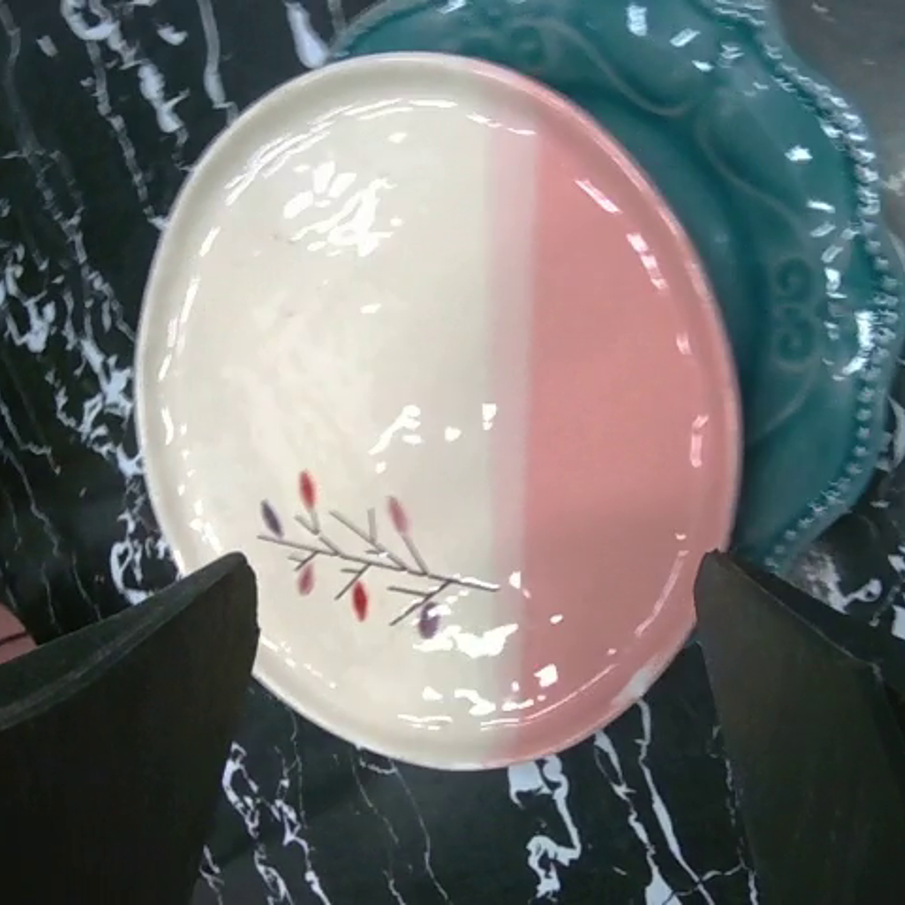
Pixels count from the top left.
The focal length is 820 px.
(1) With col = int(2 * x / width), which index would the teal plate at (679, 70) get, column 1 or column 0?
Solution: Column 1.
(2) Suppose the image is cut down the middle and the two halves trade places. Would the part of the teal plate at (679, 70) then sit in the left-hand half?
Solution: Yes.
